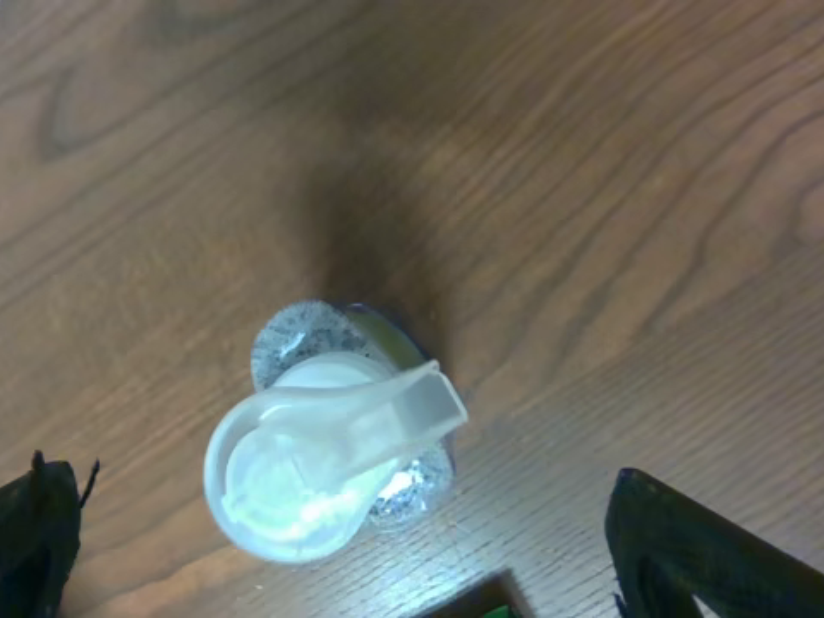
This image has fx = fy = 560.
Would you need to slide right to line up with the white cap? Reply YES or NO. NO
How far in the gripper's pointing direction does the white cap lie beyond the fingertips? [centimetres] 1.9 centimetres
